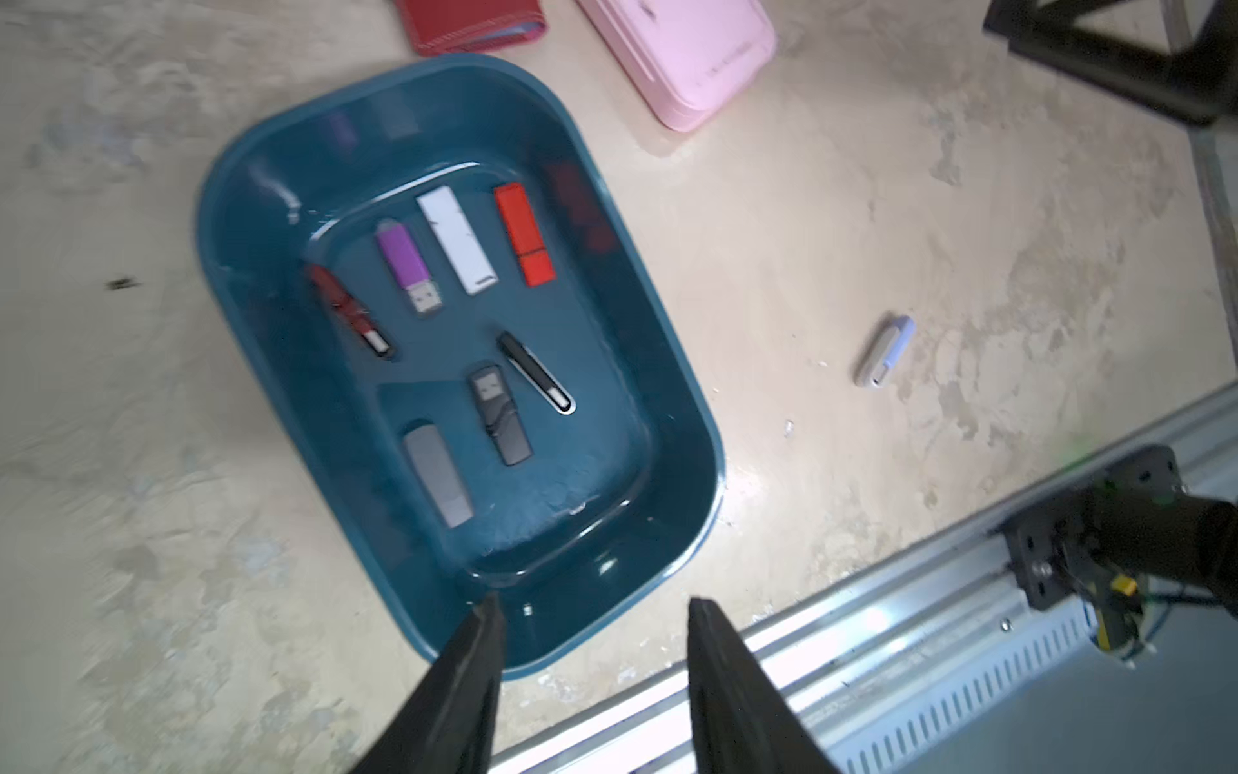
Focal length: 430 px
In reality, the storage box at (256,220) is 163 millimetres wide.
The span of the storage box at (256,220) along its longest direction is 246 millimetres.
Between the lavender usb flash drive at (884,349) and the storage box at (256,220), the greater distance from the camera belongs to the lavender usb flash drive.
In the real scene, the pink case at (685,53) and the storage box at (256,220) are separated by 239 millimetres, point to point.
